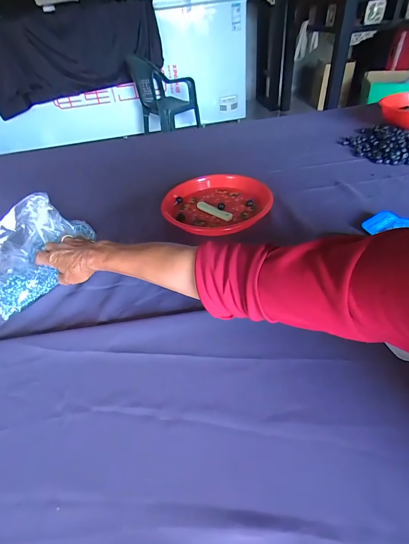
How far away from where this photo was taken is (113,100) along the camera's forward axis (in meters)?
2.406

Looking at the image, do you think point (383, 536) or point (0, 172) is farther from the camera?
point (0, 172)

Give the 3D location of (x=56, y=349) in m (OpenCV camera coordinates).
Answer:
(-0.204, 0.107, 0.398)

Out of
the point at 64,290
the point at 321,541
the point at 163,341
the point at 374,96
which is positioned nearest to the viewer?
the point at 321,541

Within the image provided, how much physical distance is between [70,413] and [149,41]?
2163mm

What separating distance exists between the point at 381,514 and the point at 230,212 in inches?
20.13

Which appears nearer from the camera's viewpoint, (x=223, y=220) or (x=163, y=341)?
(x=163, y=341)

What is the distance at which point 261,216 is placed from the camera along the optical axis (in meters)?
0.586

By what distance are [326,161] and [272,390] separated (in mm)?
687

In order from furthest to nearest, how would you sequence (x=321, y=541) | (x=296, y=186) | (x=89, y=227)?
(x=296, y=186)
(x=89, y=227)
(x=321, y=541)

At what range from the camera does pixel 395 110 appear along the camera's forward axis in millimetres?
896

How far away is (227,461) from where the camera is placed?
11.22 inches

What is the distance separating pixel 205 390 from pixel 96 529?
15.5 cm

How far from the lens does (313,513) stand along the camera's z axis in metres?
0.252

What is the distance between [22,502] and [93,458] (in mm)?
69

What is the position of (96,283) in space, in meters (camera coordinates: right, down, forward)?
(-0.191, 0.021, 0.511)

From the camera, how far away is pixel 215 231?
0.572m

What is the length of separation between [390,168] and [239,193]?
1.266 ft

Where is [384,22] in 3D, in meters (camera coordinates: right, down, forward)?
(1.135, -1.572, 1.821)

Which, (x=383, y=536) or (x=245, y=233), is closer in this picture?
(x=383, y=536)

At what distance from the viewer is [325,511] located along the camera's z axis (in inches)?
9.96

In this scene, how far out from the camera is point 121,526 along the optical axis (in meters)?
0.256

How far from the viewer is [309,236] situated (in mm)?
610
